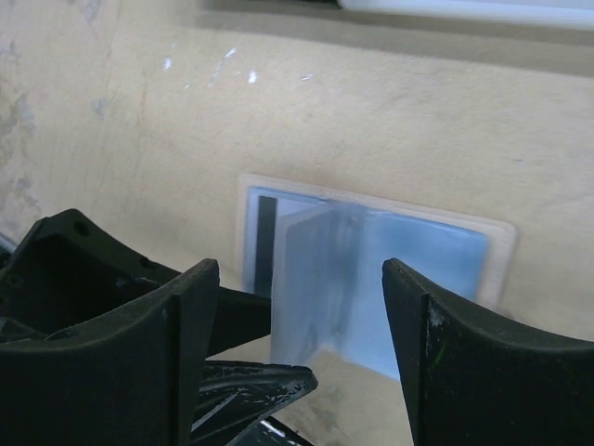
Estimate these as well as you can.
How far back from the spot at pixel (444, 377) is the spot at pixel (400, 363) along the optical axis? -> My estimate is 3.9 centimeters.
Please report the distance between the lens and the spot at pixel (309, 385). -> I'd estimate 15.9 centimeters.
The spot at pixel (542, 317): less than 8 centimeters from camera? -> no
